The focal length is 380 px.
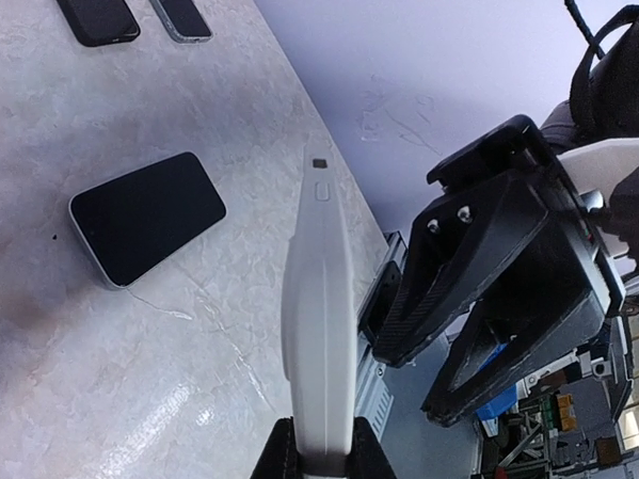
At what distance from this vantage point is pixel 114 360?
0.676 ft

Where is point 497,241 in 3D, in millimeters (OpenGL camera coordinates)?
(61, -1, -119)

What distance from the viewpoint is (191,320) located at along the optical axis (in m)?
0.27

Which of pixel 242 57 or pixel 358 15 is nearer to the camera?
pixel 242 57

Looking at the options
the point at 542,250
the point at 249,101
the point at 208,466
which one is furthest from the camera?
the point at 249,101

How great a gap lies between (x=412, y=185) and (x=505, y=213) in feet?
1.97

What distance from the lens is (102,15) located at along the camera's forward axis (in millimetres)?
265

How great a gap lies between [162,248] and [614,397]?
3.168ft

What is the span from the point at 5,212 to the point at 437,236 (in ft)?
0.79

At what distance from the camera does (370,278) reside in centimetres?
56.8

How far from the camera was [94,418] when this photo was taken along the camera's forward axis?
178 millimetres

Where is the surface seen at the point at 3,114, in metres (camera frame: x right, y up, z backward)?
(-0.212, 0.085, -0.181)

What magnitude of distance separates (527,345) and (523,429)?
13.117 feet

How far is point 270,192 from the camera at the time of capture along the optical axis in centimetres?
42.3

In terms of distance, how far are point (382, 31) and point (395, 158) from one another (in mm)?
240

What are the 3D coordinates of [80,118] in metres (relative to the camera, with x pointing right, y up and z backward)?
(-0.181, 0.093, -0.237)

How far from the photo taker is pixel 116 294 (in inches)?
8.85

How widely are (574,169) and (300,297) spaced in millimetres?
128

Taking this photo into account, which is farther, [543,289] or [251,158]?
[251,158]

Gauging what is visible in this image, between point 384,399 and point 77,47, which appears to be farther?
point 384,399

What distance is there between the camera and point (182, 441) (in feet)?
0.73

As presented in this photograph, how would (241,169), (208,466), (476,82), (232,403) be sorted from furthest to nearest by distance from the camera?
(476,82) > (241,169) > (232,403) > (208,466)

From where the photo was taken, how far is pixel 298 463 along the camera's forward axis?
2.87 inches
